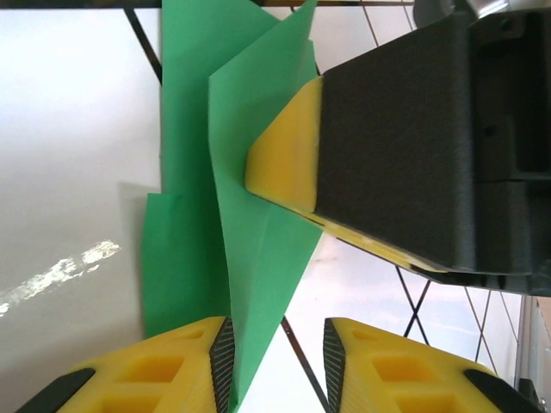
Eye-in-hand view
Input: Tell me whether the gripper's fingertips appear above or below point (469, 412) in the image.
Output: above
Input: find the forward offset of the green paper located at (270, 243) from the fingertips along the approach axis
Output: 2 in
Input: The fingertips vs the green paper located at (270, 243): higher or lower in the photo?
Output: lower
